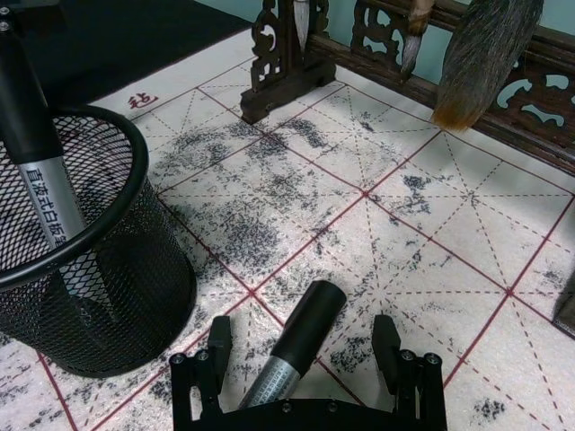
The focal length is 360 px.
[INFO] estimated depth of the pen holder near 136,270: 0.139 meters
[INFO] distance camera to point 472,214: 0.226 meters
[INFO] distance camera to point 39,271: 0.099 meters
[INFO] the marker near 301,345 range from camera: 0.163 meters
